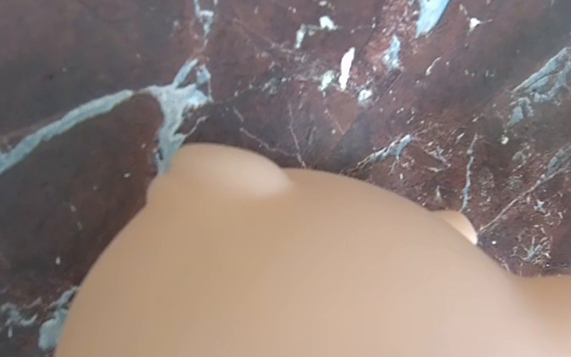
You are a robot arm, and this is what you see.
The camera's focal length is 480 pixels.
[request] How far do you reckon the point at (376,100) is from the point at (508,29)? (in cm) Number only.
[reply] 5.8
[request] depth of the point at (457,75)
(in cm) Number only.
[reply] 17.4
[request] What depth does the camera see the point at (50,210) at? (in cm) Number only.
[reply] 13.8
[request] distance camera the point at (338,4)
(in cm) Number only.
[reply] 15.8
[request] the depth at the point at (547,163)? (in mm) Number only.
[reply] 190
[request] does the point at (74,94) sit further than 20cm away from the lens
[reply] No.
